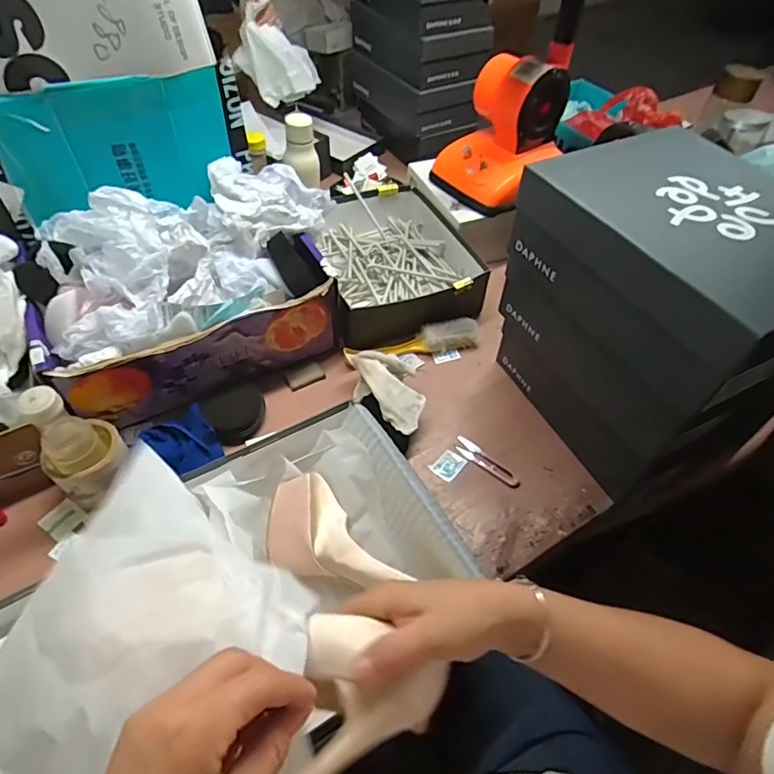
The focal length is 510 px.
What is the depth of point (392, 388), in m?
0.731
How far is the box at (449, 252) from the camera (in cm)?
93.0
